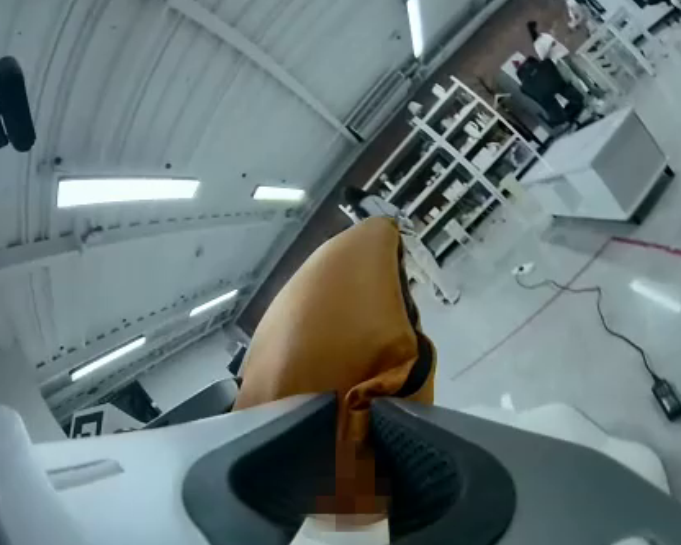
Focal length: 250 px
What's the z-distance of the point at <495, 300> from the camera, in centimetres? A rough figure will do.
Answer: 160 centimetres
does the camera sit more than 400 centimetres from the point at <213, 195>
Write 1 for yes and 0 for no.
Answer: 0
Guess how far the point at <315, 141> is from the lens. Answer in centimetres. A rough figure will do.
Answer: 365 centimetres
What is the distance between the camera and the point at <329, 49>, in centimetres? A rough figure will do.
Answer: 226 centimetres
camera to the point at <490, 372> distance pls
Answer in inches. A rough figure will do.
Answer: 43 inches
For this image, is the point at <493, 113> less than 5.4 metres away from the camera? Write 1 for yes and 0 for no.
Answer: 1
